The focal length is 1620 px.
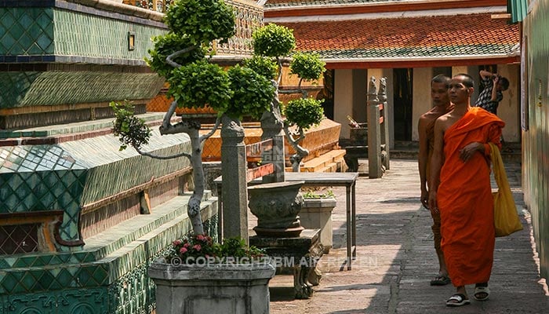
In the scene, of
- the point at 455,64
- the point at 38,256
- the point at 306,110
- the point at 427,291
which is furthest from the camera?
the point at 455,64

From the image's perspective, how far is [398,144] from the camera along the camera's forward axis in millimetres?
46019

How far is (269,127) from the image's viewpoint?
1451 centimetres

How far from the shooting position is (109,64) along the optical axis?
36.1 ft

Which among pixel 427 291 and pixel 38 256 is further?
pixel 427 291

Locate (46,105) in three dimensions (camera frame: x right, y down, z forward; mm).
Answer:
(-1444, -326, 10295)

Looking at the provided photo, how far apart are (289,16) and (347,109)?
10.6ft

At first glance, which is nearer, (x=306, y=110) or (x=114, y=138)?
(x=114, y=138)

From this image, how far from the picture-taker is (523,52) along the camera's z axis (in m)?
23.2

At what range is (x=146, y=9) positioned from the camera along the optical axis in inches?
515

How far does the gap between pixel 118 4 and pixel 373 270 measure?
18.9 ft

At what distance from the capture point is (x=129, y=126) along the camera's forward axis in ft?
34.3

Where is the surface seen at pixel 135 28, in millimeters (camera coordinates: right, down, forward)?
(-1034, -953, 12070)

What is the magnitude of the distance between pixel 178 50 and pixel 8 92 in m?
1.35

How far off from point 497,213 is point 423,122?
60.1 inches

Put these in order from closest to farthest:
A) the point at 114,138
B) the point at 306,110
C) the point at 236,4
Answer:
the point at 114,138 → the point at 306,110 → the point at 236,4

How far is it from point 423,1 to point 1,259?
36.1 meters

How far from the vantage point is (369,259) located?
17251 millimetres

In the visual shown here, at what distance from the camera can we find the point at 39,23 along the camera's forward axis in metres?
9.65

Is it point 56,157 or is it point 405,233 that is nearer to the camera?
point 56,157

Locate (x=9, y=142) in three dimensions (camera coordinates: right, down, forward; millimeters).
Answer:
(-1565, -86, 9608)

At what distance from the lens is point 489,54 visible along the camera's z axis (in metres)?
40.3

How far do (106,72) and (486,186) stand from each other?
365 centimetres
